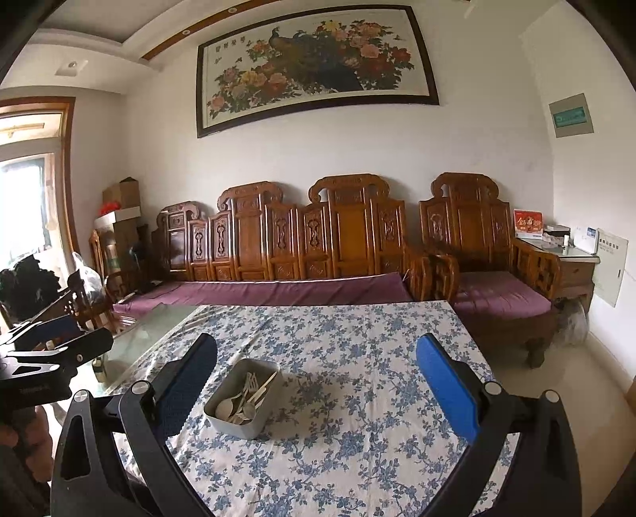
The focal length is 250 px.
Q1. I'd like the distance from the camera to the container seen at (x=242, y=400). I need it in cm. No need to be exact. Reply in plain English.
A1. The container seen at (x=242, y=400) lies at roughly 50 centimetres from the camera.

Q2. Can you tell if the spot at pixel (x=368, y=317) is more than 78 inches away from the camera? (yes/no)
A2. no

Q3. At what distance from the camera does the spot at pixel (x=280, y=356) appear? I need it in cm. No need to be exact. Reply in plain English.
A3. The spot at pixel (x=280, y=356) is at a depth of 68 centimetres.

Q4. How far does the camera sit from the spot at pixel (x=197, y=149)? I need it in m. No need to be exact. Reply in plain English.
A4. In this image, the depth of the spot at pixel (x=197, y=149) is roughly 1.65 metres.

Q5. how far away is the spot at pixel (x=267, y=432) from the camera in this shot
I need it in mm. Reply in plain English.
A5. In camera coordinates, the spot at pixel (x=267, y=432) has a depth of 418 millimetres.

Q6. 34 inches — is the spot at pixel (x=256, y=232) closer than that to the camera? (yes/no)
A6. no

